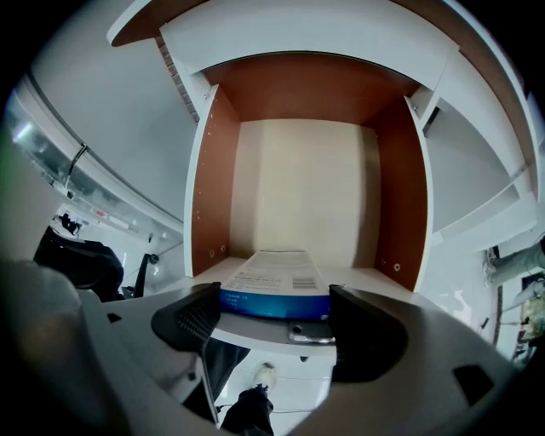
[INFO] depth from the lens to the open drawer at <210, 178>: 164mm
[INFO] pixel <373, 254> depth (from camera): 195mm
